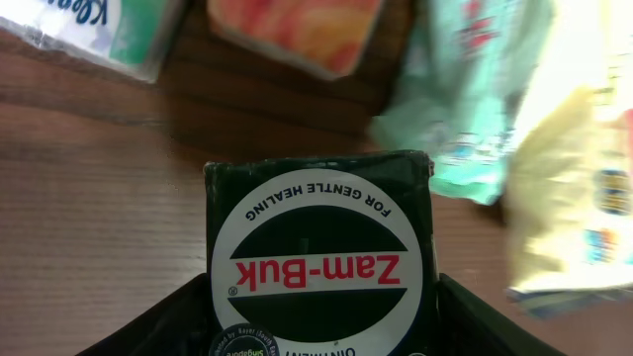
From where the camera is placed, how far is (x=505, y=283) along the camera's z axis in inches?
7.32

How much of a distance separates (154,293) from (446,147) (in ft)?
0.442

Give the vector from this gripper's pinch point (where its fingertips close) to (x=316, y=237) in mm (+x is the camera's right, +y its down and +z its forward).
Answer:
(0, -20, -18)

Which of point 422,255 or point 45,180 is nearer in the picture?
point 422,255

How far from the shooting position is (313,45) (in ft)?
0.353

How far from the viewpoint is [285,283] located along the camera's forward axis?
76mm

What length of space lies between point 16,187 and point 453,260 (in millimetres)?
199

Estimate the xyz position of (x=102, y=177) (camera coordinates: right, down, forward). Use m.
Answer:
(-0.085, 0.000, 0.126)

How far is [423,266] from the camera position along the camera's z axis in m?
0.077

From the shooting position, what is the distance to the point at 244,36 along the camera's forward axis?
4.22 inches

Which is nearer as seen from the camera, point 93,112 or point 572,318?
point 93,112

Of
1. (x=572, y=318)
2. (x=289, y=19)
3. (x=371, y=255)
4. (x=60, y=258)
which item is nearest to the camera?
(x=371, y=255)

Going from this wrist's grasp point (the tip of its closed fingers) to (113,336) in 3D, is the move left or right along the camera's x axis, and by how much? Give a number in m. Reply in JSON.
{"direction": "left", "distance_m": 0.040}

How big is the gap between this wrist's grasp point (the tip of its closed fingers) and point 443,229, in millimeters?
100

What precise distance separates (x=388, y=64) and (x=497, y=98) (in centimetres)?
4.9

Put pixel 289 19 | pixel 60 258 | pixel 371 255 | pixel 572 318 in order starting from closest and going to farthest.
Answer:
pixel 371 255 < pixel 289 19 < pixel 60 258 < pixel 572 318

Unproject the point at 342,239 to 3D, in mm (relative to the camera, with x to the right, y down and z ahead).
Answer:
(6, 15, 77)

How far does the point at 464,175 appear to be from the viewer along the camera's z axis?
0.429 ft

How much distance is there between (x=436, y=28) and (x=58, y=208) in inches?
6.31

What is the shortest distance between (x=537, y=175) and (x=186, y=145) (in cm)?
15.5

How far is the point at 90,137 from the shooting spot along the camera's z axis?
12.2 cm

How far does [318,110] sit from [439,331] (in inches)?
3.86

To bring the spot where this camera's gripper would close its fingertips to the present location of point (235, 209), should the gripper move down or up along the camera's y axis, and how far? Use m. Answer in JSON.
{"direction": "up", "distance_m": 0.026}

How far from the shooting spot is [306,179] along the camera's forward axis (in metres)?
0.079

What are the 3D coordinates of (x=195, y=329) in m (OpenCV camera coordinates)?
(-0.032, 0.040, 0.084)

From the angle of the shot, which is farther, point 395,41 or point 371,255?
point 395,41

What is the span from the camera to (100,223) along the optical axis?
0.128 metres
